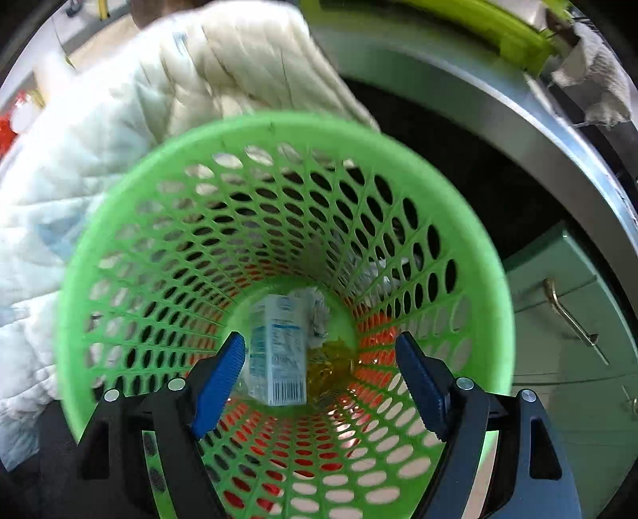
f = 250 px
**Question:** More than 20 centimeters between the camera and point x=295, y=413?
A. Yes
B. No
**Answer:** A

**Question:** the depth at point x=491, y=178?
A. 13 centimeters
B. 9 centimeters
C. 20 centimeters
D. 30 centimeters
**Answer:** A

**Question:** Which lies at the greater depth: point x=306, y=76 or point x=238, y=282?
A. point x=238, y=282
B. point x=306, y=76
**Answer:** A

